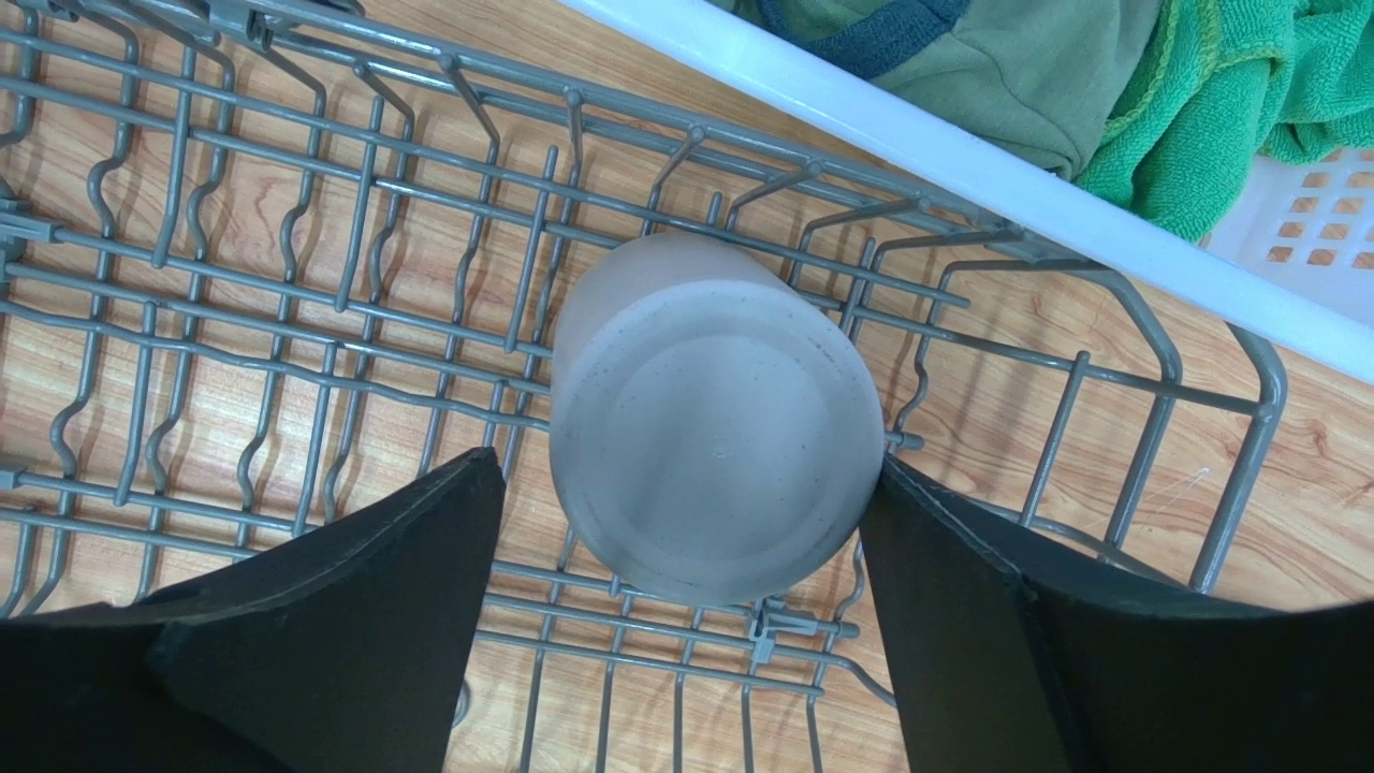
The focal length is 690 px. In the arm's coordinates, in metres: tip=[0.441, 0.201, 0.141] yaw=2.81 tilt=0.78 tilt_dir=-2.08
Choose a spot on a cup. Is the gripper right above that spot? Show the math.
Cup: at (714, 426)
Going straight down, the gripper lands at: (675, 463)
Gap right in the image ≈ 0.002 m
Gap up in the image ≈ 0.013 m
Image right, in the arm's axes = (cos(yaw), sin(yaw)) = (cos(2.81), sin(2.81)) = (-0.946, 0.326)
Image up, in the arm's axes = (-sin(yaw), cos(yaw)) = (-0.326, -0.946)
Move = gap right × image right + gap up × image up = 0.002 × (-0.946, 0.326) + 0.013 × (-0.326, -0.946) = (-0.006, -0.012) m
Goal = tip + move = (0.441, 0.201) + (-0.006, -0.012) = (0.435, 0.189) m
Distance to move = √((-0.006)² + (-0.012)²) = 0.013 m
Lined up (within 0.02 m)? 0.013 < 0.02, so yes
